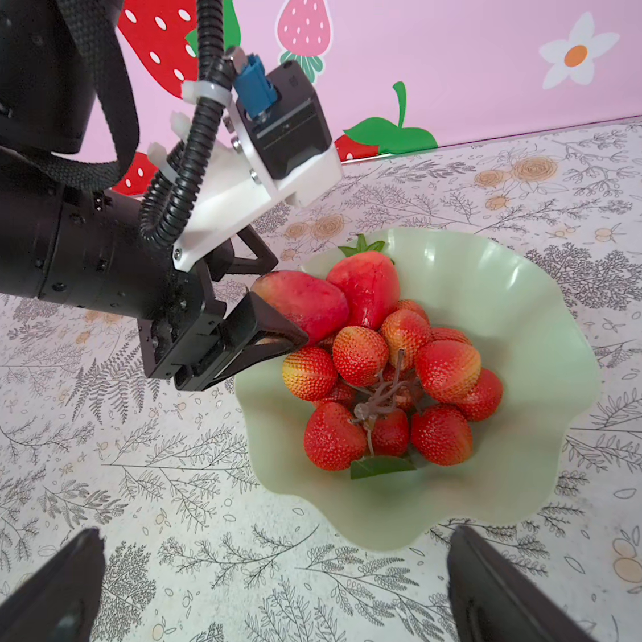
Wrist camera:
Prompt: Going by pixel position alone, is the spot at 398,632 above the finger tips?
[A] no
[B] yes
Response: A

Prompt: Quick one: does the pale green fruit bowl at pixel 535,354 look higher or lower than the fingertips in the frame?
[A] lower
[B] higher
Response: B

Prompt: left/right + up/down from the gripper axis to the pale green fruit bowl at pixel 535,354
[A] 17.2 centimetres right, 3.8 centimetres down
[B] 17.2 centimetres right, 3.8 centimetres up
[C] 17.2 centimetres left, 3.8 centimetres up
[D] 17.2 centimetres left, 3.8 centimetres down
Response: A

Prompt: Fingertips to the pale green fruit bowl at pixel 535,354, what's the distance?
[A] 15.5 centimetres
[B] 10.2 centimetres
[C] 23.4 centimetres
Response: C

